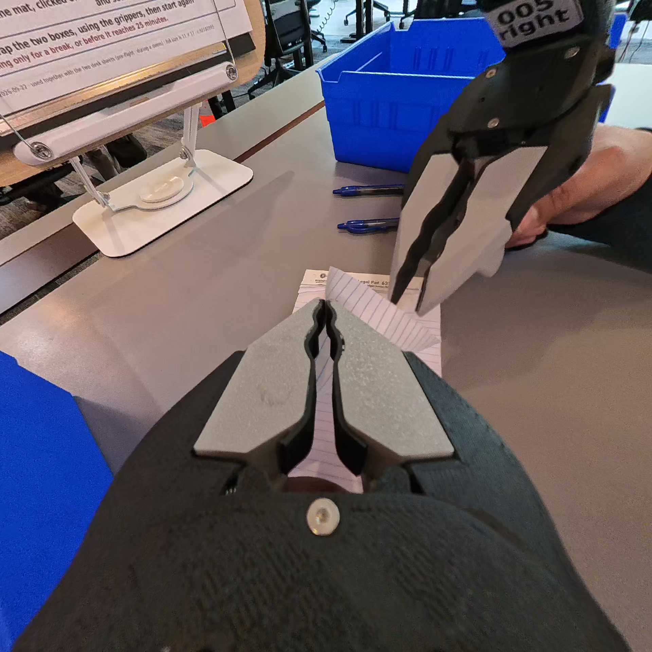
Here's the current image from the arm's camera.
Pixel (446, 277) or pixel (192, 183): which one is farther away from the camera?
Pixel (192, 183)
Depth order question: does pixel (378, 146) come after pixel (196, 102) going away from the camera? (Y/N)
Y
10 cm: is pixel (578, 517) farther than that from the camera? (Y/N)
Y
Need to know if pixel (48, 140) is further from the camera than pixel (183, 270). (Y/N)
N
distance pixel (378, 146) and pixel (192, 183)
26.3 cm
